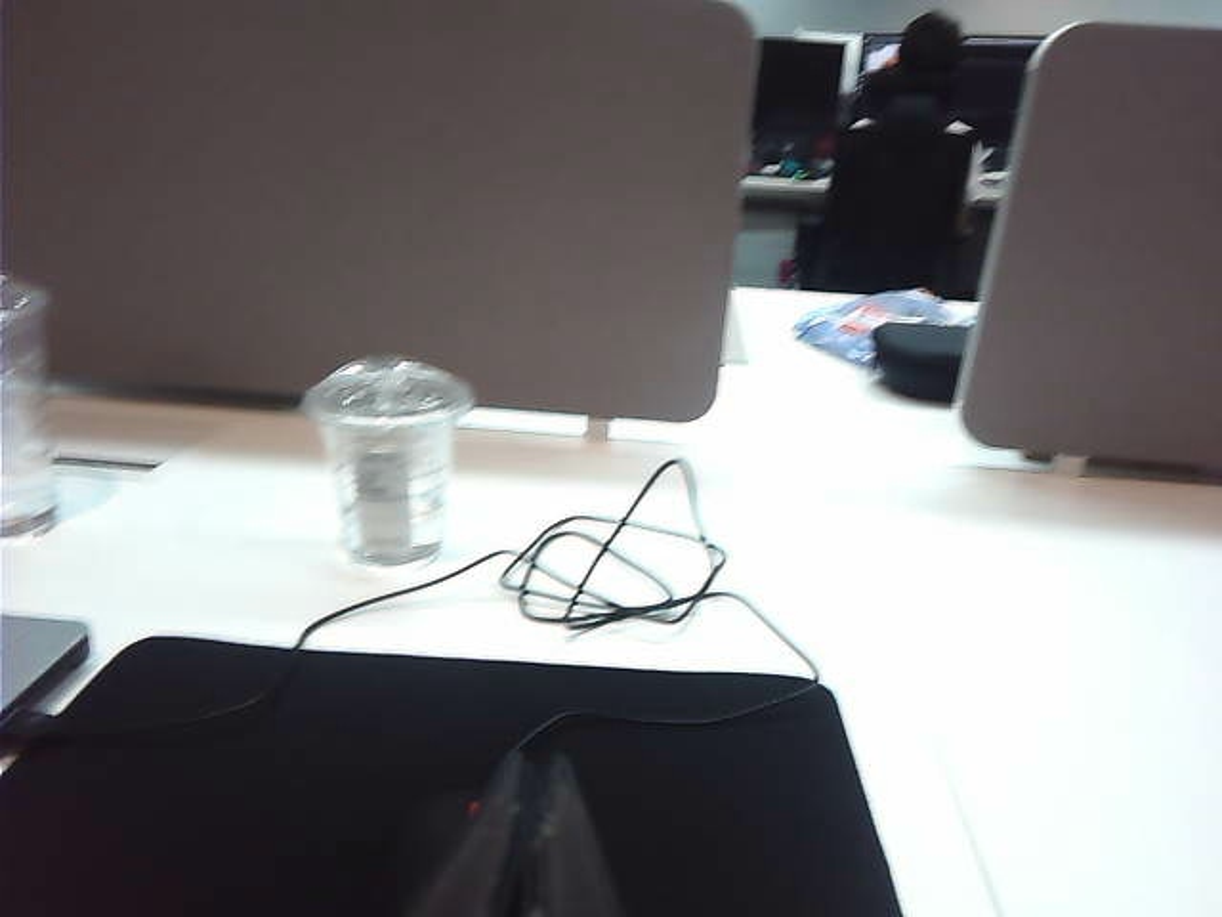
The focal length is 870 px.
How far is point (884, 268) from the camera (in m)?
2.796
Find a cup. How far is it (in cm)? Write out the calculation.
Position in the image: (384, 411)
Opposite edges: (354, 556), (398, 356)
Span in pixels = √((398 − 354)² + (556 − 356)²) = 205 px
True span ≈ 12.7 cm
Depth = focal length × true span / span in pixels = 870 × 12.7 / 205 = 53.9 cm
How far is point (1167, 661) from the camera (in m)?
0.488
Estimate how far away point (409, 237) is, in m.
0.693
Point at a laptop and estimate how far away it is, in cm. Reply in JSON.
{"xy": [41, 648], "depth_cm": 41.2}
